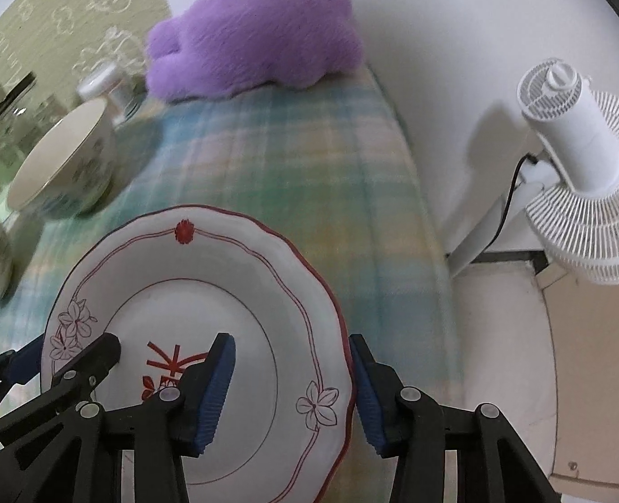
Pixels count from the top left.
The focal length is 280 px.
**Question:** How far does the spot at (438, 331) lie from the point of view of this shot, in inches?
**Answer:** 5.1 inches

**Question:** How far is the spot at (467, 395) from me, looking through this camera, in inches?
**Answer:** 27.6 inches

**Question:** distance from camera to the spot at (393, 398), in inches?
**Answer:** 3.0 inches

